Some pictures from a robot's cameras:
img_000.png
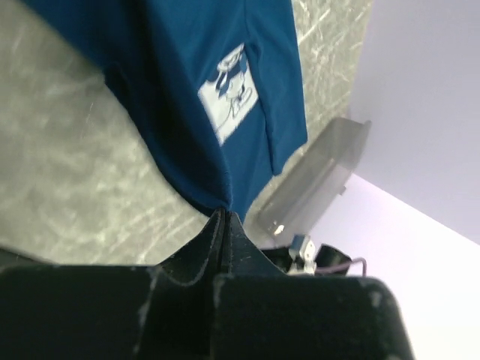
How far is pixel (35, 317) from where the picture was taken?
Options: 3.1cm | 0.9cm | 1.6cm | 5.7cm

3.1cm

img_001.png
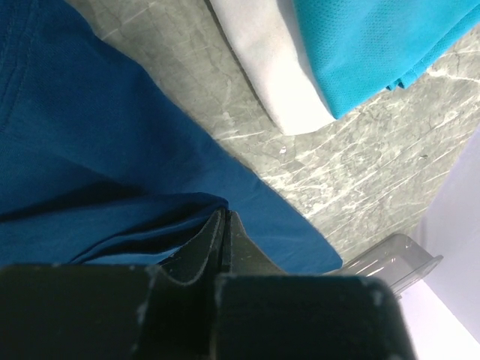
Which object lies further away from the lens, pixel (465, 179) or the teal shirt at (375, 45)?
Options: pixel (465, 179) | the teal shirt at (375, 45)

pixel (465, 179)

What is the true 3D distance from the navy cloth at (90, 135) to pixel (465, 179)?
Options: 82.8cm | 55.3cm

55.3cm

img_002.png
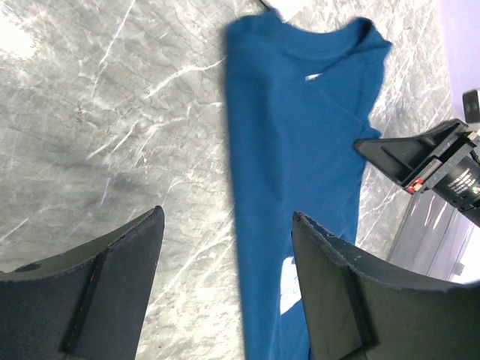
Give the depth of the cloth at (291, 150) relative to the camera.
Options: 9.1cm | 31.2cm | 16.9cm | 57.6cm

31.2cm

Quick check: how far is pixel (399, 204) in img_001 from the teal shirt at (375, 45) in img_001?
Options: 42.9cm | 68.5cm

42.9cm

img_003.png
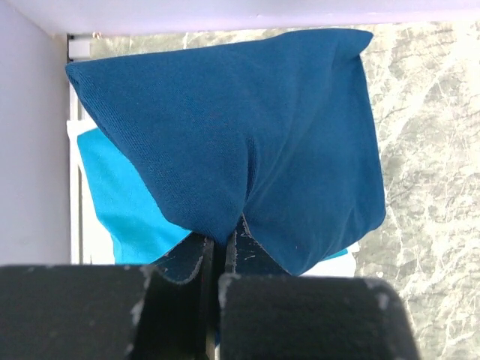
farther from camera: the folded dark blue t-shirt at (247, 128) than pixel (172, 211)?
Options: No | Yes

Yes

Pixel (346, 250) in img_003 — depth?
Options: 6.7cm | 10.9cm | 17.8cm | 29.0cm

29.0cm

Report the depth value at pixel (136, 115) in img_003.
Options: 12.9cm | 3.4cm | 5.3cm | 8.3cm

12.9cm

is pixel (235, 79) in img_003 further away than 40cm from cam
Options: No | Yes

No

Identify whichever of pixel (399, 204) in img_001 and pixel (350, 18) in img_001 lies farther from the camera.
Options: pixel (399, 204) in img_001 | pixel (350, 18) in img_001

pixel (399, 204) in img_001

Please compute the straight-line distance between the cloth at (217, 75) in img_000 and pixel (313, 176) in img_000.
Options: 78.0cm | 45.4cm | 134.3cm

45.4cm

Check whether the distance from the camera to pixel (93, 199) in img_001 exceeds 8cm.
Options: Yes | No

Yes

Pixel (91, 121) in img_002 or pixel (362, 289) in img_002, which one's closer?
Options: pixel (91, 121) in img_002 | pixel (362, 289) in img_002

pixel (362, 289) in img_002

